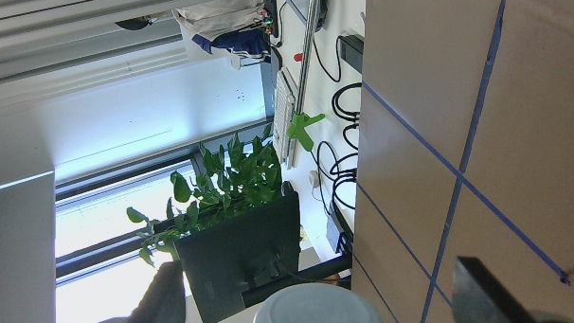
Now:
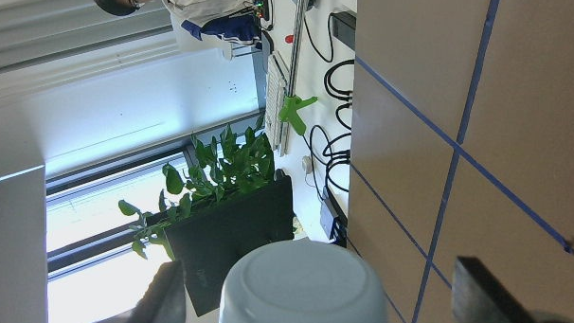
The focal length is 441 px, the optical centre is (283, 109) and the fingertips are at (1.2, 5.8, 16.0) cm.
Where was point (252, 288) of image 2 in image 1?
out of view
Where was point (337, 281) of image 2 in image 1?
[346, 322]
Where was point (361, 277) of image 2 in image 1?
[366, 318]
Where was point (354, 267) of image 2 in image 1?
[361, 311]
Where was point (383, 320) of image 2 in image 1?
out of view
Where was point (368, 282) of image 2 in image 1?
out of view
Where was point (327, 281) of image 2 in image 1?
[337, 321]
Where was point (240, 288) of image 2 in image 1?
out of view
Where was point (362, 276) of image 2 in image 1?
[367, 317]
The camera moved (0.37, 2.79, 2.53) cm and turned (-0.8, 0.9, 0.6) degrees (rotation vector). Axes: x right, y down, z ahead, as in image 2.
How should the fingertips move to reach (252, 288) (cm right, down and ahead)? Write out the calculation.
Match in image 1: out of view, so can't triangulate
Estimated depth ≈ 14.3 cm
Right of the camera = (x - centre x) · depth / focal length = (252 - 283) · 14.3 / 441 = -1.0 cm
Down from the camera = (y - centre y) · depth / focal length = (288 - 109) · 14.3 / 441 = 5.8 cm
Offset = (right, down, depth) - fingertips = (-1.0, 5.8, 14.3) - (1.2, 5.8, 16.0) = (-2.2, 0.0, -1.7) cm
Between the fingers? maybe
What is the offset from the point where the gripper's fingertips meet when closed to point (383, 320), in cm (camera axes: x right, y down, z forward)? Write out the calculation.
Match in image 1: out of view, so can't triangulate
Estimated depth ≈ 14.1 cm
Right of the camera = (x - centre x) · depth / focal length = (383 - 283) · 14.1 / 441 = 3.2 cm
Down from the camera = (y - centre y) · depth / focal length = (320 - 109) · 14.1 / 441 = 6.7 cm
Offset = (right, down, depth) - fingertips = (3.2, 6.7, 14.1) - (1.2, 5.8, 16.0) = (2.0, 0.9, -1.9) cm
Between the fingers? maybe
